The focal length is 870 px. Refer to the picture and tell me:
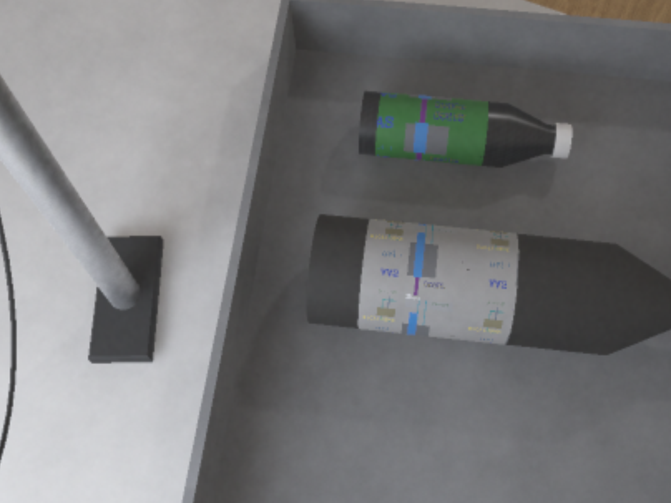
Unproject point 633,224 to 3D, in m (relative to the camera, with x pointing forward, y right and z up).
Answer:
(0.747, 0.259, 0.023)

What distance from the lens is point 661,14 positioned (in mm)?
1897

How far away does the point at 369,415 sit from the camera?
68.9 centimetres

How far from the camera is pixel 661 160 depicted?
0.772 m

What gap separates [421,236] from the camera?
0.658m

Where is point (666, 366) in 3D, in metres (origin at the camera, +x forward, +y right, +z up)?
(0.696, 0.267, -0.092)

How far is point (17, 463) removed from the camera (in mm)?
688

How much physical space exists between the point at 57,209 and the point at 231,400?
22.5cm

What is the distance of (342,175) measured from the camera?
2.553ft

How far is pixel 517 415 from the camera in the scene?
684 millimetres

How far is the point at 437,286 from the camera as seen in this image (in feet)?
2.107

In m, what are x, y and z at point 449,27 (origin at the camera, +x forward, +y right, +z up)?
(0.777, 0.103, 0.203)

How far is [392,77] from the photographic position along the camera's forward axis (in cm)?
82.0
